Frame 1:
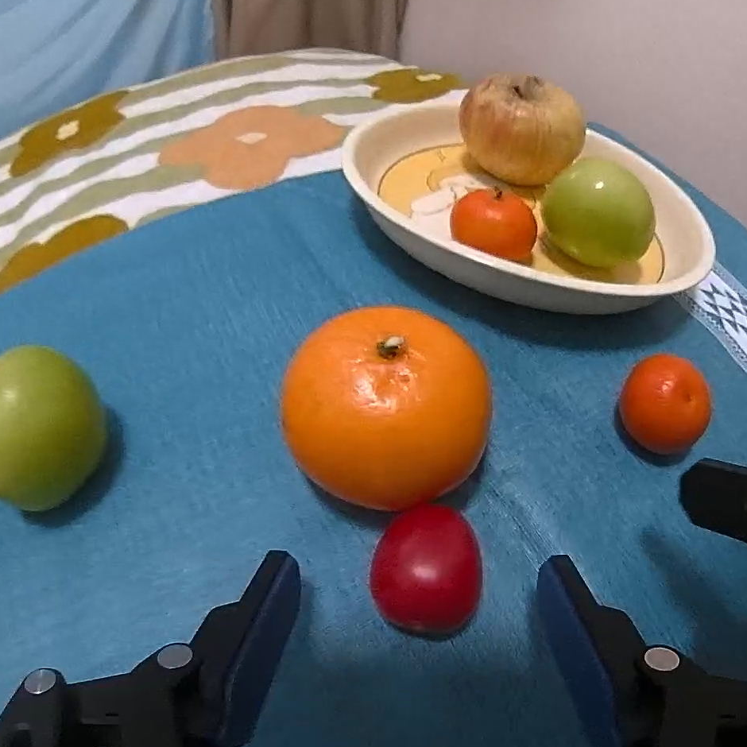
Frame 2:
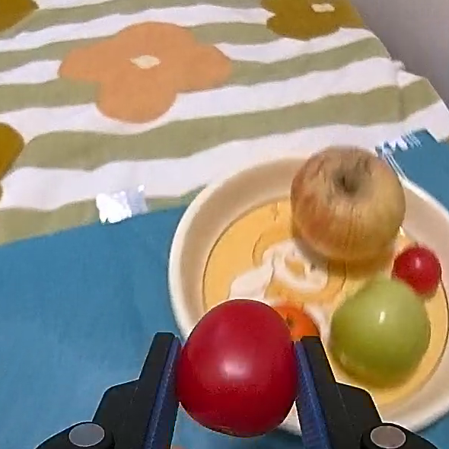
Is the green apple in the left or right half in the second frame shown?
right
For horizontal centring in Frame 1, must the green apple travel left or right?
right
